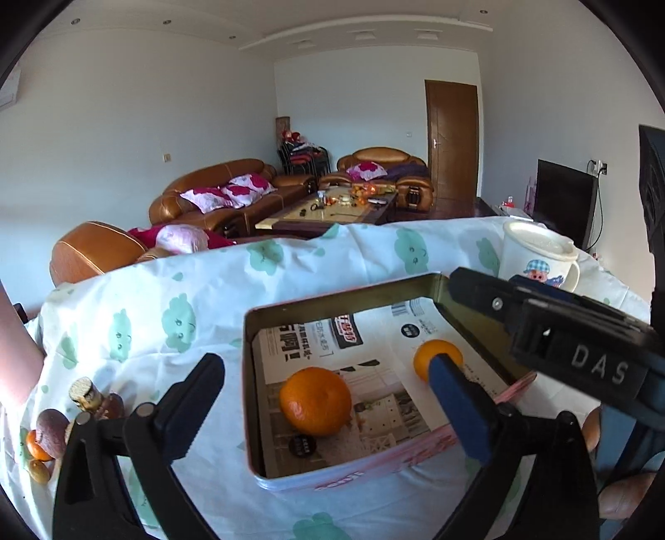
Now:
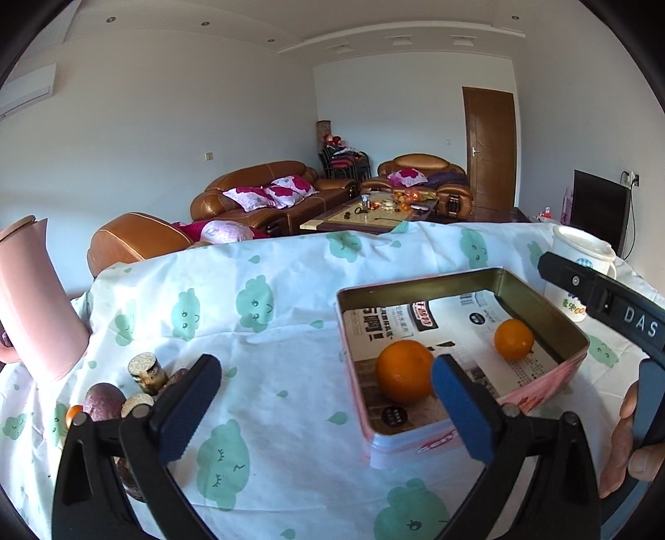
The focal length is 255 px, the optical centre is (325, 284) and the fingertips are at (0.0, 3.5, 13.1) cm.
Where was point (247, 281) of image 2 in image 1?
[170, 300]
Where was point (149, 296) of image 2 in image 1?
[88, 318]
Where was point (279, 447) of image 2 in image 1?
[193, 473]
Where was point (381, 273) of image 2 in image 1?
[302, 286]
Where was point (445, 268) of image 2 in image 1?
[376, 276]
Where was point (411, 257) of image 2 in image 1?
[336, 265]
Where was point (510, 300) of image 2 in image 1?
[452, 307]
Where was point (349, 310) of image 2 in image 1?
[264, 329]
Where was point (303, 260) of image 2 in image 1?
[223, 275]
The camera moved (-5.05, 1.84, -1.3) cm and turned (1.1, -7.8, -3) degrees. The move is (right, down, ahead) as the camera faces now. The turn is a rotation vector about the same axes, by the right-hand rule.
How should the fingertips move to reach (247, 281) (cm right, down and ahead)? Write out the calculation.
Same point in image 1: (170, 300)
Lens distortion: too large to triangulate
Depth ≈ 28.5 cm
Right of the camera ≈ -9.0 cm
Down from the camera ≈ -0.3 cm
Offset = (right, down, depth) - fingertips = (-9.0, -0.3, 28.5) - (0.0, 3.5, 13.1) = (-9.0, -3.8, 15.4) cm
If I closed now, would that point be between the fingertips? no
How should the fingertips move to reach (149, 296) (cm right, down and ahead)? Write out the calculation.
Same point in image 1: (88, 318)
Lens distortion: too large to triangulate
Depth ≈ 27.3 cm
Right of the camera ≈ -22.8 cm
Down from the camera ≈ 1.6 cm
Offset = (right, down, depth) - fingertips = (-22.8, 1.6, 27.3) - (0.0, 3.5, 13.1) = (-22.8, -1.9, 14.2) cm
If I closed now, would that point be between the fingertips? no
